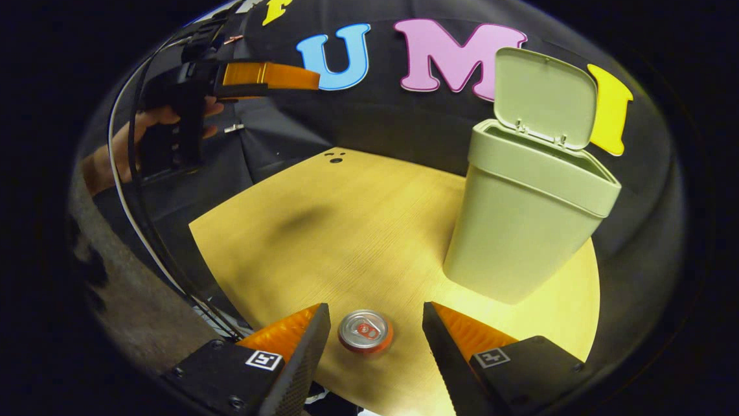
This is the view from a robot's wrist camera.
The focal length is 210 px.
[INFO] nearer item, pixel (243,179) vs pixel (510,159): pixel (510,159)
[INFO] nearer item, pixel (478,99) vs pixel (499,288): pixel (499,288)
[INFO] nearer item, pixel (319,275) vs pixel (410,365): pixel (410,365)
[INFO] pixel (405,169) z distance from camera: 67 centimetres
